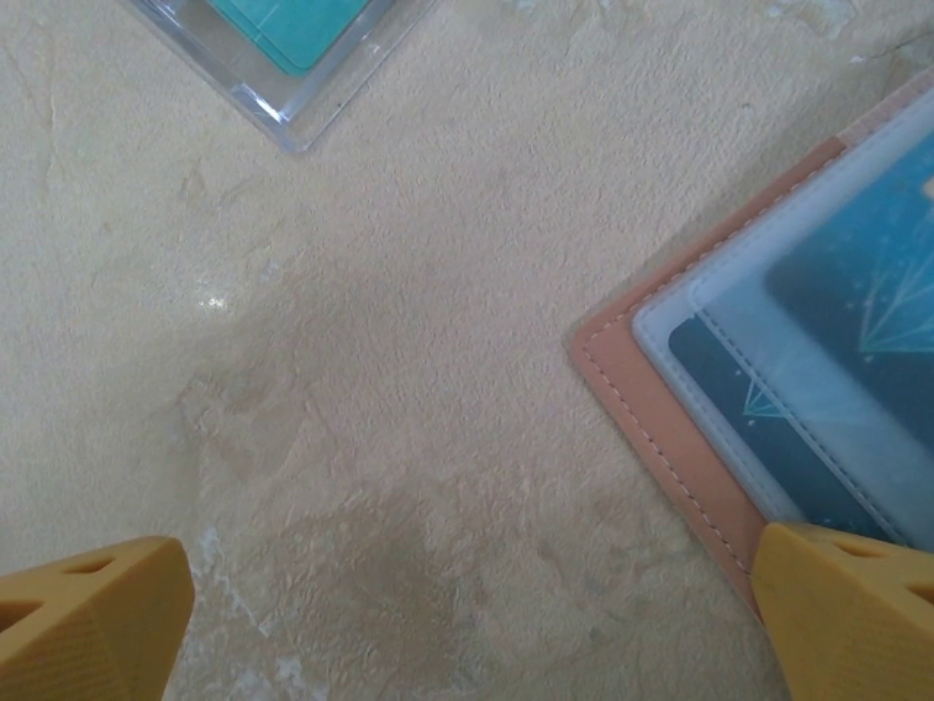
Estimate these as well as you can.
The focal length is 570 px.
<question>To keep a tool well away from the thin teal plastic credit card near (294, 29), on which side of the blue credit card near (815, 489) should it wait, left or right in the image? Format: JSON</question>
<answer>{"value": "right"}</answer>
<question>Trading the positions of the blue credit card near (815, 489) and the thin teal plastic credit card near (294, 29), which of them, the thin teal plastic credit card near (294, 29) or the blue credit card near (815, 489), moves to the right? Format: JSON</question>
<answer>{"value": "the thin teal plastic credit card"}</answer>
